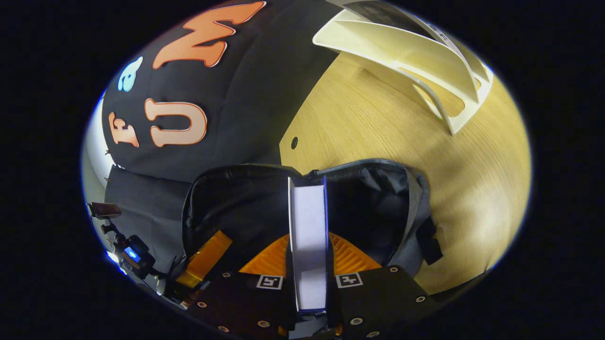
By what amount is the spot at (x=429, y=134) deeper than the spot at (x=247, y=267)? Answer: 9.3 cm
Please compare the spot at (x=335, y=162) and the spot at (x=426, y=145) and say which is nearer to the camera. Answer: The spot at (x=426, y=145)
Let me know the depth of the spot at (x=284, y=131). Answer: 70.7 cm
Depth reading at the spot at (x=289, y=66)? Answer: 41.7 cm
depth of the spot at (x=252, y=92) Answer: 47.8 cm
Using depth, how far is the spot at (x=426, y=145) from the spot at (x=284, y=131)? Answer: 62.9 cm
